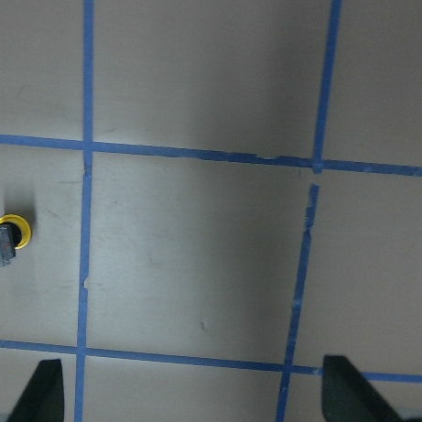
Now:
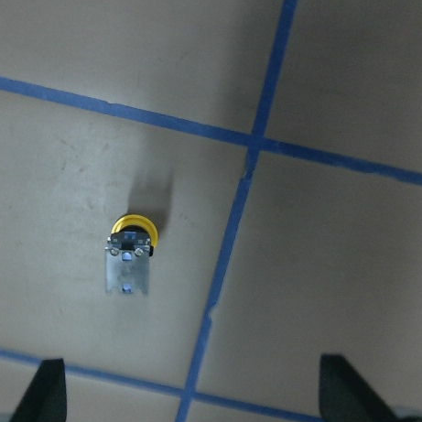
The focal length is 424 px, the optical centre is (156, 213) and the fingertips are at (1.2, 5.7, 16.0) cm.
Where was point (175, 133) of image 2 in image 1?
[26, 148]
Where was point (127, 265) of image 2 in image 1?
out of view
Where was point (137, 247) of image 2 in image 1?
out of view
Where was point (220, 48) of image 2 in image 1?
[45, 81]
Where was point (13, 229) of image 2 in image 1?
out of view
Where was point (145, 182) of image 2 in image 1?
[13, 188]
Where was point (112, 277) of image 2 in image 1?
out of view
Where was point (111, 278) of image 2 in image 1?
out of view
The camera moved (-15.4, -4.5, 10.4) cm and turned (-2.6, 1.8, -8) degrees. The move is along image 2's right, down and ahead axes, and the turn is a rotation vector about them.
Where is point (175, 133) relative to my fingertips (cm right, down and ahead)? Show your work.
Match in image 1: (26, 148)
Lens distortion: small
With the camera's turn undone = (26, 148) rotated by (2.6, -1.8, 8) degrees = (22, 109)
Parallax in x = 22 - 175 = -153 px
Pixels from centre = 22 - 156 = -134 px
Depth = (focal length * move right - pixels from centre * move ahead) / parallax = (424 * (-15.4) - (-134) * 10.4) / (-153) = (-6529.6 - (-1393.6)) / (-153) = -5136 / (-153) = 33.6 cm
Right of the camera = (x - centre x) * depth / focal length = (175 - 156) * 33.6 / 424 = 1.5 cm
Down from the camera = (y - centre y) * depth / focal length = (133 - 213) * 33.6 / 424 = -6.3 cm
From the fingertips = (right, down, depth) - fingertips = (1.5, -6.3, 33.6) - (1.2, 5.7, 16.0) = (0.3, -12.0, 17.6) cm
Is that point where the fingertips would close? no
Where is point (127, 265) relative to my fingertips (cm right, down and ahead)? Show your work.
Match in image 1: out of view, so can't triangulate
Estimated depth ~ 28.7 cm
Right of the camera = (x - centre x) * depth / focal length = (127 - 156) * 28.7 / 424 = -2.0 cm
Down from the camera = (y - centre y) * depth / focal length = (265 - 213) * 28.7 / 424 = 3.5 cm
From the fingertips = (right, down, depth) - fingertips = (-2.0, 3.5, 28.7) - (1.2, 5.7, 16.0) = (-3.2, -2.2, 12.7) cm
Is that point where the fingertips would close? no
